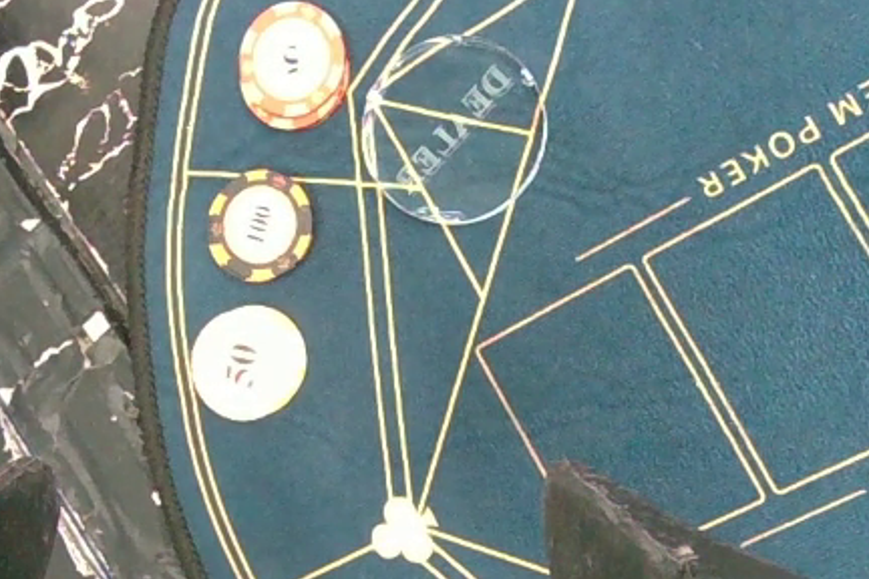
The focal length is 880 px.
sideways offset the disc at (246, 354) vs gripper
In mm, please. 24 millimeters left
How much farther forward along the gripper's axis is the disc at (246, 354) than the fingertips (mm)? 129 millimeters
